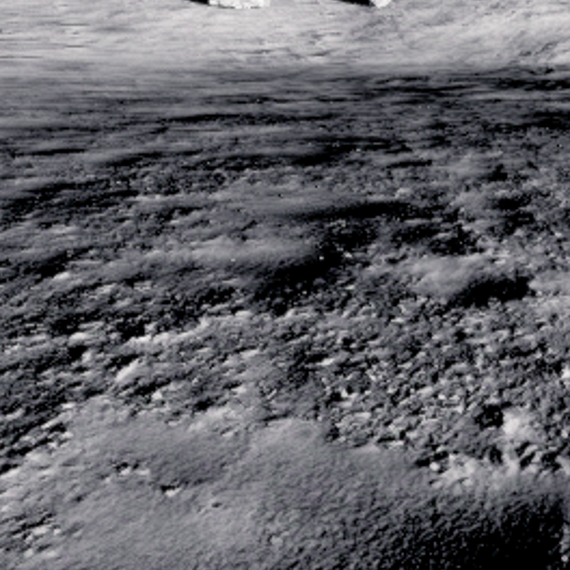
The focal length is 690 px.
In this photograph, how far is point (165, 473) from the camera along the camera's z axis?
2.53 metres

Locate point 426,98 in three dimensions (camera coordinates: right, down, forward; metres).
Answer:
(3.47, -4.57, 16.19)

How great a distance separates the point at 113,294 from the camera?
400 cm

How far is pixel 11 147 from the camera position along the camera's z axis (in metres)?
8.35

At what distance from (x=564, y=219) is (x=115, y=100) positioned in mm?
10468

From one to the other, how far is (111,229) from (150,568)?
3381 mm

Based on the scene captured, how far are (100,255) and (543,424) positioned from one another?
2.94 m

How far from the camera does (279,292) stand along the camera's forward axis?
13.4 ft

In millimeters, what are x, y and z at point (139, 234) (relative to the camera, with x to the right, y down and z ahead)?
(-1032, -396, 5090)

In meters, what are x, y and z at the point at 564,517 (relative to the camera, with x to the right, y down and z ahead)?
(0.89, 0.71, 2.32)

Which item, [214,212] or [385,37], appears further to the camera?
[385,37]

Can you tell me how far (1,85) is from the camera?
53.0 feet

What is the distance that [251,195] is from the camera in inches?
249

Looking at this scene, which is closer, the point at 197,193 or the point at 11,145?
the point at 197,193

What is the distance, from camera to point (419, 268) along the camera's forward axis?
451 centimetres

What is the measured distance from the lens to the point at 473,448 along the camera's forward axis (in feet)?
8.76

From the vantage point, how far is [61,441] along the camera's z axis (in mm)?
2704

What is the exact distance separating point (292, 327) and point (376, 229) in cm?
193

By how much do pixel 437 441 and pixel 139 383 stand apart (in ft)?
4.09

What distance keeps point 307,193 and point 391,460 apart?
13.5 feet

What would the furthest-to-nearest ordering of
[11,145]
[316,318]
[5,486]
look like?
1. [11,145]
2. [316,318]
3. [5,486]

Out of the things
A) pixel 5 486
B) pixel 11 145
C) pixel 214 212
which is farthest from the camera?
pixel 11 145
